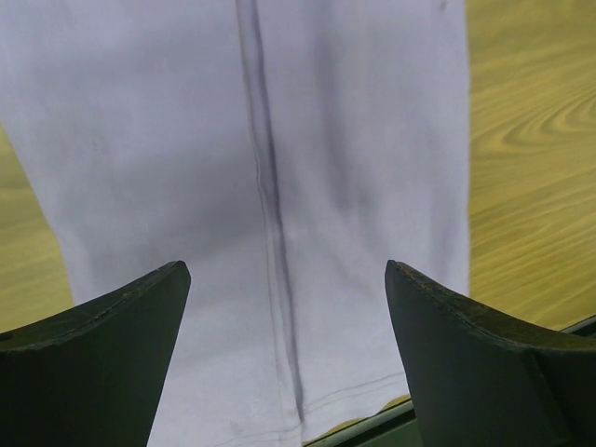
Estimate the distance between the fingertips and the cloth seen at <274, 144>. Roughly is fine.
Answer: Approximately 8 cm.
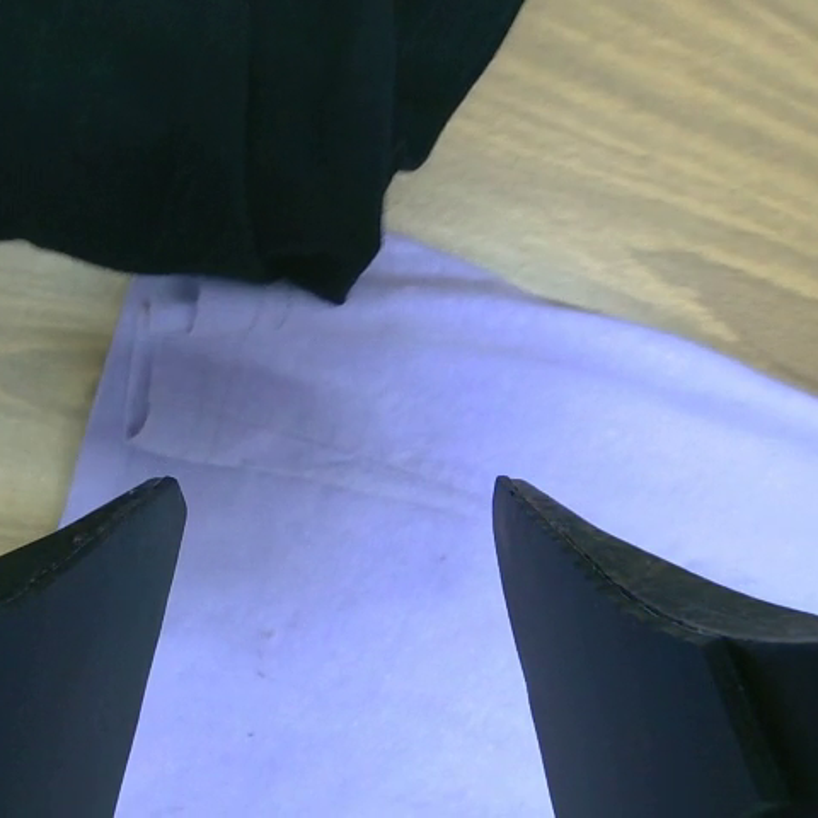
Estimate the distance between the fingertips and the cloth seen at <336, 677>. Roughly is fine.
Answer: Approximately 9 cm.
